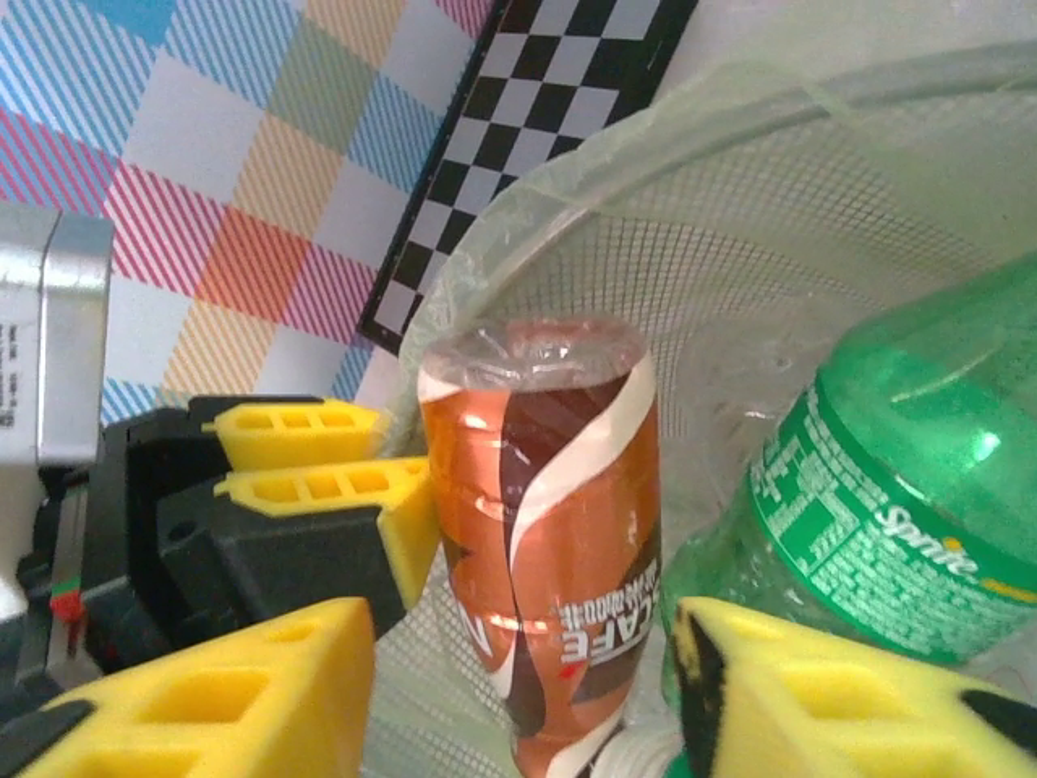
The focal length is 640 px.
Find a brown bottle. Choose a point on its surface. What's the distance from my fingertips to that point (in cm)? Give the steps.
Where the fingertips would meet: pixel (521, 631), depth: about 9.3 cm
Brown bottle: pixel (543, 535), depth: about 14.0 cm
Ahead = object depth - fingertip depth = 14.0 - 9.3 = 4.7 cm
Right of the fingertips: about 0.6 cm
Down from the fingertips: about -0.3 cm
Straight-line distance = sqrt(ahead^2 + right^2 + down^2) = sqrt(4.7^2 + 0.6^2 + (-0.3)^2) = 4.7 cm
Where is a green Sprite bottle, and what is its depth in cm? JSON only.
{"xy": [875, 503], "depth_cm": 11.6}
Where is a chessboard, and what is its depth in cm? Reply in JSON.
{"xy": [535, 146], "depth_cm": 50.8}
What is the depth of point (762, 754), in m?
0.061
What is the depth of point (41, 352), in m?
0.114
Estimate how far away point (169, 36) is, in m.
0.479
